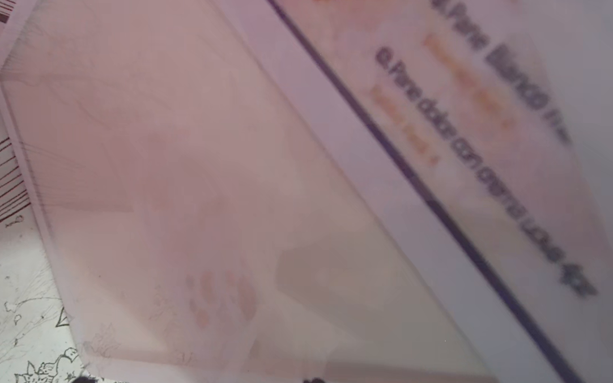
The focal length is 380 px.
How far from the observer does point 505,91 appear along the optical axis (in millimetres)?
71

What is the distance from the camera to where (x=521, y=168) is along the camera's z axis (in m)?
0.073

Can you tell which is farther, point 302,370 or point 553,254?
point 302,370

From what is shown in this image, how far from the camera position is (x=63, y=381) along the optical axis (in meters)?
0.177

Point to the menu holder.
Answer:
(177, 175)

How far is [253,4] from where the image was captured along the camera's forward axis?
0.289ft

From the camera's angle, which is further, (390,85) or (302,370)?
(302,370)

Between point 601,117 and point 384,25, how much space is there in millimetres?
34

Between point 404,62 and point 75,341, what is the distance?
201 mm

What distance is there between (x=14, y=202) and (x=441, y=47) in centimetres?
20.6

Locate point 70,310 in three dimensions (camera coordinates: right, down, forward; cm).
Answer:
(-12.3, 5.9, 17.7)

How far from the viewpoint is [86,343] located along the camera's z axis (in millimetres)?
175

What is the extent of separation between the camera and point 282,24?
8.6 cm

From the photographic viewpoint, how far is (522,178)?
0.073 metres

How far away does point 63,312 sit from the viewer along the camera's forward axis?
182 mm

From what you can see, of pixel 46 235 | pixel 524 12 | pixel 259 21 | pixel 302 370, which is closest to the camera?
pixel 524 12

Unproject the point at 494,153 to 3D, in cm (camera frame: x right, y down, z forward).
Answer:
(3.0, -0.6, 7.4)
